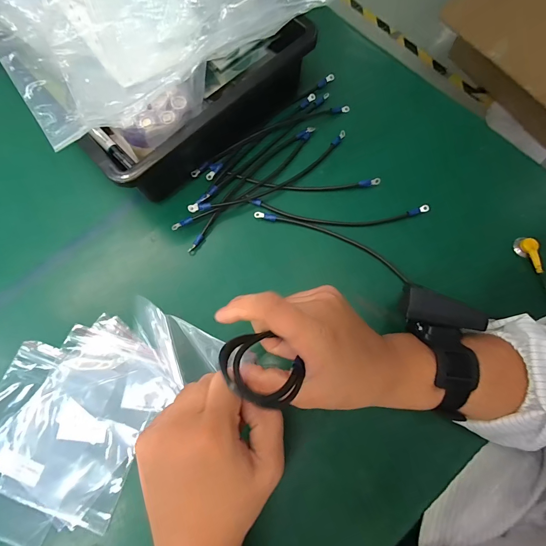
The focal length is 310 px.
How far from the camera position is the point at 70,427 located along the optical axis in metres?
0.321

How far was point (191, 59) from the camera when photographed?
0.341m

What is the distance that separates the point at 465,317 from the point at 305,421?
179 millimetres

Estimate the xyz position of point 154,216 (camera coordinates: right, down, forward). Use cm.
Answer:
(-15.1, -7.1, 39.8)

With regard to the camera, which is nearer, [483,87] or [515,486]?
[515,486]

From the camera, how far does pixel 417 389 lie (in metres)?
0.247

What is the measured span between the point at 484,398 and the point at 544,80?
1.661 metres

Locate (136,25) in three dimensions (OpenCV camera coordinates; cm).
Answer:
(-15.5, -28.1, 36.0)

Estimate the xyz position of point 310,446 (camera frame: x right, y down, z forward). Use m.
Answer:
(0.037, 0.171, 0.307)

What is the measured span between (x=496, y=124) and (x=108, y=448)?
1.697m

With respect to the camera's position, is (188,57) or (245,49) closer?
(188,57)

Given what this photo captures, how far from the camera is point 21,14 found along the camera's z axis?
0.426m

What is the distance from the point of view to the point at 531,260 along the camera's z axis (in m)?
0.352

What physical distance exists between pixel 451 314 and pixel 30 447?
1.419 ft

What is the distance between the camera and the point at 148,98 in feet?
1.076

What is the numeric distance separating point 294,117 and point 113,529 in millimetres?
511

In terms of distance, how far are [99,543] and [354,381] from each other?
29.5 cm

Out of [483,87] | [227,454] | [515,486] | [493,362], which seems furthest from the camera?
[483,87]

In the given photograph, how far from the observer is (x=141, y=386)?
0.328 metres

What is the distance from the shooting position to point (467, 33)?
151.9 cm

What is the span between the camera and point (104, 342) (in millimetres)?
345

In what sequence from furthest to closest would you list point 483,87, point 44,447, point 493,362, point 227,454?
point 483,87 → point 44,447 → point 493,362 → point 227,454

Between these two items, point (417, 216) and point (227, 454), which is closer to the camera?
point (227, 454)
